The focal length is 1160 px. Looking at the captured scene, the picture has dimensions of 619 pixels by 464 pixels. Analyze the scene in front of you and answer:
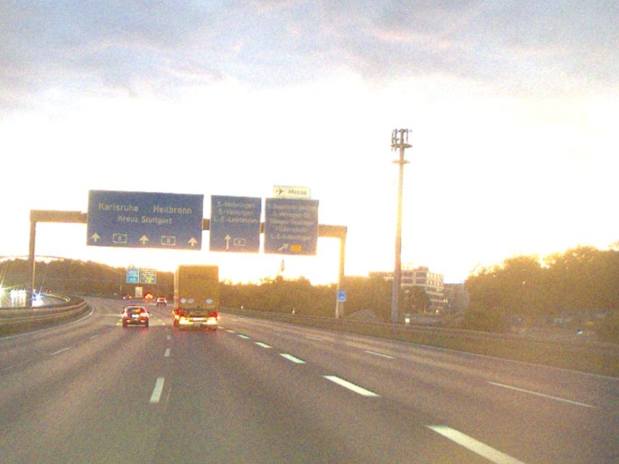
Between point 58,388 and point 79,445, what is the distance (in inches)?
357

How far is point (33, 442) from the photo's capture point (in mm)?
13000

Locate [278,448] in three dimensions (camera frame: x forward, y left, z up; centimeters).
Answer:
(1265, 33, -226)

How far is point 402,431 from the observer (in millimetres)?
14798

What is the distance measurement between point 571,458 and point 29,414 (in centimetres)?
768

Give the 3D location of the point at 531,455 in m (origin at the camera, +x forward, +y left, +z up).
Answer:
(12.69, -2.38, -2.29)

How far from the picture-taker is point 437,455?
12.5m

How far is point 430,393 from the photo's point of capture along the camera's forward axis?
21638 millimetres

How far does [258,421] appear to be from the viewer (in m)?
15.6

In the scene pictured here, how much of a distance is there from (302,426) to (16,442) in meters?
3.94

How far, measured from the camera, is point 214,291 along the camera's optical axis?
7118 centimetres

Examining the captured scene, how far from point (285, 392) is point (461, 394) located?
3.24 metres

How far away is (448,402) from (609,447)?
6169 mm

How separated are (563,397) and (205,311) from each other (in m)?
52.0

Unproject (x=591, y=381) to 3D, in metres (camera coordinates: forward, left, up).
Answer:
(26.56, -6.26, -3.20)

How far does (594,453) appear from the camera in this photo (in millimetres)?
12862

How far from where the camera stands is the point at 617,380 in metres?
26.6

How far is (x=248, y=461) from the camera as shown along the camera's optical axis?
11.6 m
